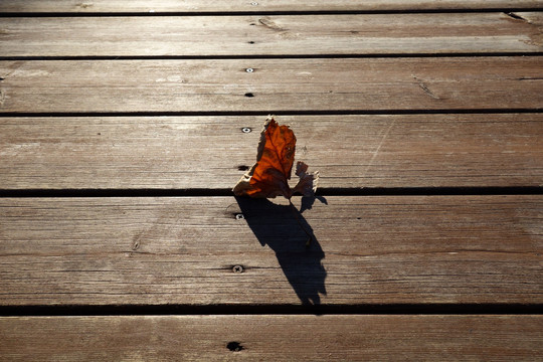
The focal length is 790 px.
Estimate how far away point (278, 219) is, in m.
0.697
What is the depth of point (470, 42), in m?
0.969
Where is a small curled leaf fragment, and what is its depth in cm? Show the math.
Pixel: (276, 166)
Endpoints: (272, 197), (281, 126)
Apparent size = √((281 − 272)² + (197 − 126)²) = 72 px
Real size ≈ 6.4 cm
Depth = focal length × real size ÷ apparent size = 790 × 6.4 ÷ 72 = 70.2 cm
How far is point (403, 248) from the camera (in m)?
0.668
